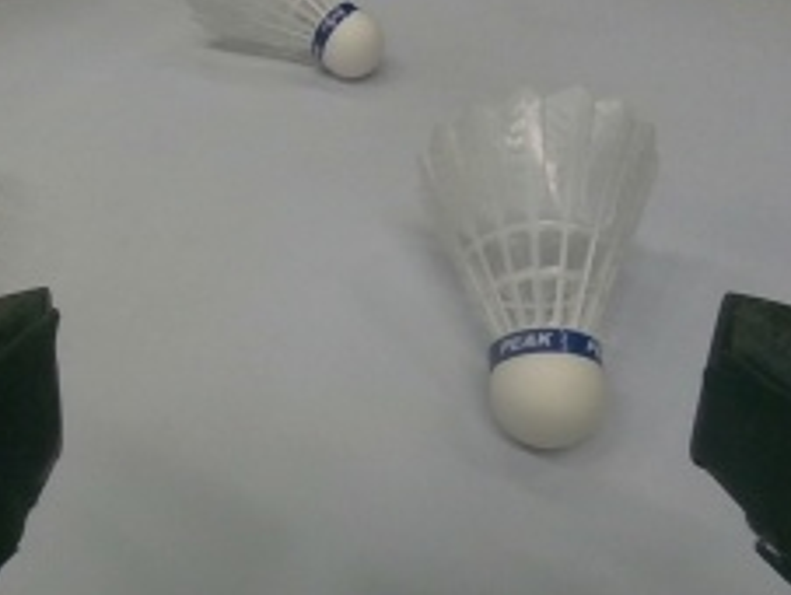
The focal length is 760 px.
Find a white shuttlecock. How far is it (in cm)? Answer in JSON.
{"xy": [540, 166], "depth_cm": 18.3}
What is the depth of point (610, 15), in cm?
34.7
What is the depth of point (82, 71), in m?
0.33
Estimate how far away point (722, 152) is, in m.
0.27
